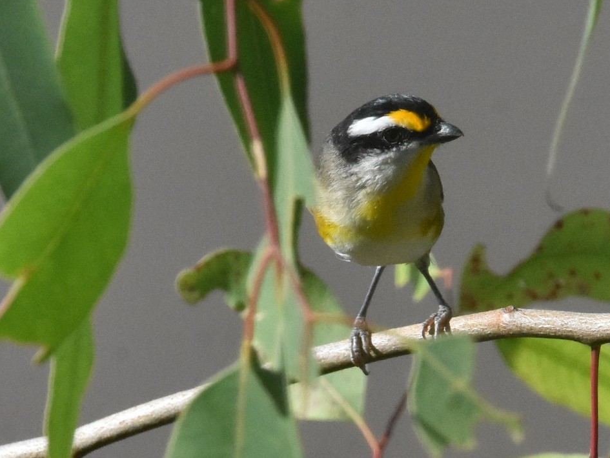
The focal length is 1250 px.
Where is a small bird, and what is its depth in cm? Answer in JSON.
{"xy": [383, 197], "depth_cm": 42.1}
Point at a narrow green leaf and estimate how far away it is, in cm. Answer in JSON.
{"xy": [583, 269], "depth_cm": 36.9}
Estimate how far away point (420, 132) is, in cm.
40.7
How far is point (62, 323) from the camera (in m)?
0.271
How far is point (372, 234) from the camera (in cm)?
41.9
